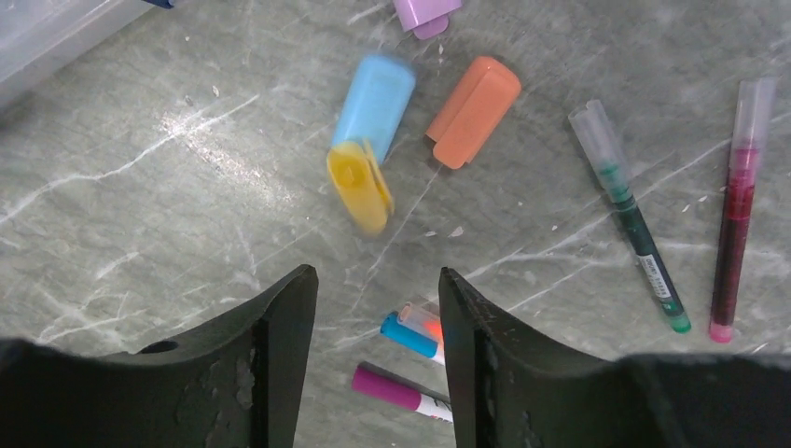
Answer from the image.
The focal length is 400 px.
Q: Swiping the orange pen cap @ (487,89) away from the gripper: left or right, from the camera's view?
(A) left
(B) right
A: (B) right
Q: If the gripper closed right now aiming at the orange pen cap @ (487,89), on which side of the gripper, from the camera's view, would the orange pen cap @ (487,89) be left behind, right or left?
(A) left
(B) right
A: (B) right
